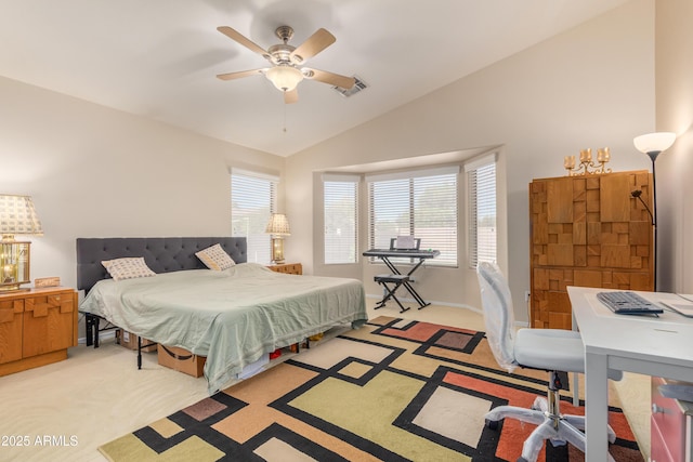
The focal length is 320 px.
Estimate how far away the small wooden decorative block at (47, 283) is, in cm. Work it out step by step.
Opposite edges: (34, 283), (60, 281)
True span: about 24.9 cm
Span in pixels = sqrt((60 - 34)^2 + (283 - 281)^2) = 26 px
Depth = focal length * true span / span in pixels = 320 * 24.9 / 26 = 306.5 cm
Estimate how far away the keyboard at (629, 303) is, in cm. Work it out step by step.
Opposite edges: (596, 294), (663, 312)
True span: about 32.9 cm
Span in pixels = sqrt((663 - 596)^2 + (312 - 294)^2) = 69 px
Depth = focal length * true span / span in pixels = 320 * 32.9 / 69 = 152.6 cm
